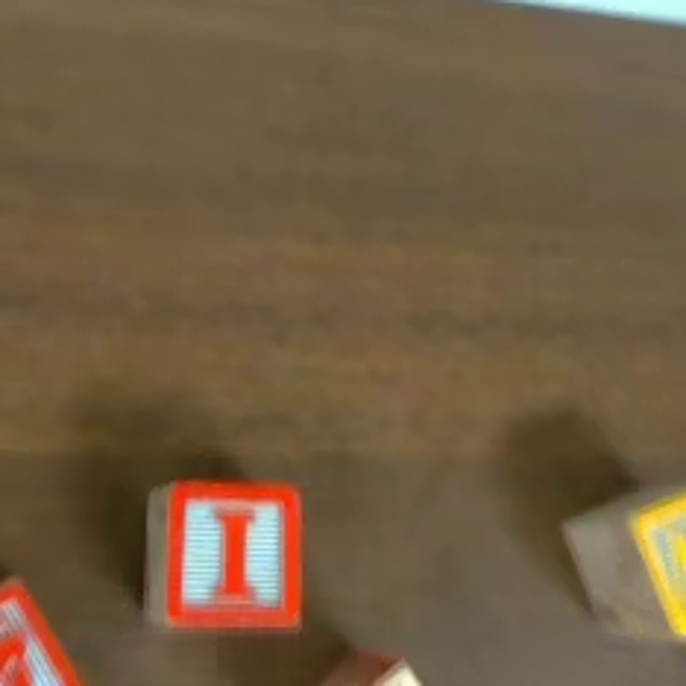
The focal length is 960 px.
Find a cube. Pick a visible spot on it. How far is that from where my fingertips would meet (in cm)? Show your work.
Where the fingertips would meet: pixel (208, 561), depth ≈ 9.5 cm
Cube: pixel (221, 526), depth ≈ 21.0 cm
Forward = object depth − fingertip depth = 21.0 − 9.5 = 11.5 cm
Right of the fingertips ≈ 0.2 cm
Down from the fingertips ≈ 3.3 cm
Straight-line distance = √(forward² + right² + down²) = √(11.5² + 0.2² + 3.3²) = 12.0 cm
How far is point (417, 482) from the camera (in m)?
0.256
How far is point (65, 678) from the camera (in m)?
0.195
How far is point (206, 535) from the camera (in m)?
0.208
